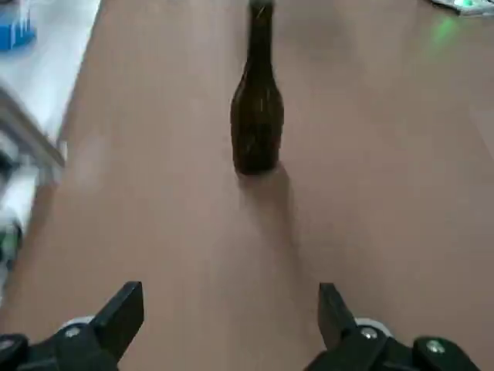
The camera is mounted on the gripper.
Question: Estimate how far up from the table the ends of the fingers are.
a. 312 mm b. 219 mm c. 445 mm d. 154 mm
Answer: a. 312 mm

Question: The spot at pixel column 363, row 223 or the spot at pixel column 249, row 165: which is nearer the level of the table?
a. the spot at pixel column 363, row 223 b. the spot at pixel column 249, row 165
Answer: a. the spot at pixel column 363, row 223

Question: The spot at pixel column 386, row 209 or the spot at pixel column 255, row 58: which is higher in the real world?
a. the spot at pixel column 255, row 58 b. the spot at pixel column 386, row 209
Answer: a. the spot at pixel column 255, row 58

